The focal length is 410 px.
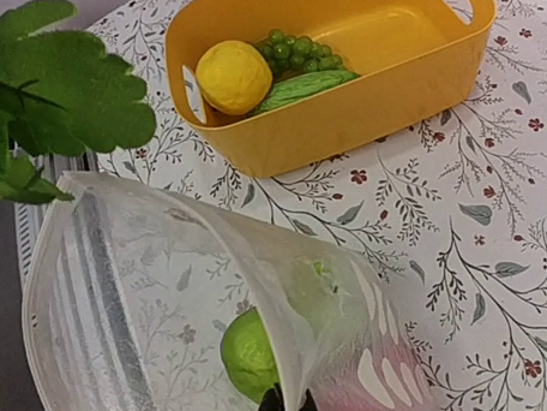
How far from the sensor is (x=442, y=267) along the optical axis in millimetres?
336

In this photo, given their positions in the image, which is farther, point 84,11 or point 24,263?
point 84,11

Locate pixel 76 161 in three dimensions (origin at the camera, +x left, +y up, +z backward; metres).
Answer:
(0.277, 0.060, -0.526)

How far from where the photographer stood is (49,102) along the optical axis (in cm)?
10.8

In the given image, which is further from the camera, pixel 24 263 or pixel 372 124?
pixel 24 263

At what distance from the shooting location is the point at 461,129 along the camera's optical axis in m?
0.384

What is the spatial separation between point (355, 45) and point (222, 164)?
21.6 cm

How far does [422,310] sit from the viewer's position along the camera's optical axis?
326 mm

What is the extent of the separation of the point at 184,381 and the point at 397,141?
30.1cm

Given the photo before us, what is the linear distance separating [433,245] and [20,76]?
1.104 ft

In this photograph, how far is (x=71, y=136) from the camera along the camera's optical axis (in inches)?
4.53

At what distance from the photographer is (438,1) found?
39.6 cm

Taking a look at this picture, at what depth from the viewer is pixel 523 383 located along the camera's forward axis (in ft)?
0.896

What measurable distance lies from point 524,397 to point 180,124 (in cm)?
47.2

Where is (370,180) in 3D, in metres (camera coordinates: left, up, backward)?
(-0.094, 0.024, -0.391)

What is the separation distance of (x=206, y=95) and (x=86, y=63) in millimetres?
297

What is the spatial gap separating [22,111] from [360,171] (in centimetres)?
33.4

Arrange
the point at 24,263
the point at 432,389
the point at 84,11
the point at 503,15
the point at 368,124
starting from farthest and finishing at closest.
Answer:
the point at 84,11 > the point at 24,263 > the point at 503,15 > the point at 368,124 > the point at 432,389

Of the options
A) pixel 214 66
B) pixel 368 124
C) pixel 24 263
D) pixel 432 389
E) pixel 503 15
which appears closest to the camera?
pixel 432 389

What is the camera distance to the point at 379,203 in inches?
14.86

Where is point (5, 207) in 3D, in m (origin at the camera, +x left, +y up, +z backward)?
(0.413, -0.006, -0.538)

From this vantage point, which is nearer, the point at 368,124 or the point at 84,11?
the point at 368,124

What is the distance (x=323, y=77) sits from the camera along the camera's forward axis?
409 millimetres
